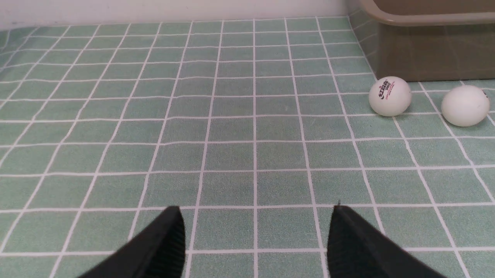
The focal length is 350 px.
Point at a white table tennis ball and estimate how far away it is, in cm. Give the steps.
Location: (466, 100)
Opposite edges: (465, 85), (465, 126)
Size in pixels = 126 - 85 = 41 px
True size ≈ 3.9 cm
Depth = focal length × true size / size in pixels = 350 × 3.9 / 41 = 33.3 cm
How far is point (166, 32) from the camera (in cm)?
51.7
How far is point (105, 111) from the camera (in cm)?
37.9
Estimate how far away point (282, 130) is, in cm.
35.0
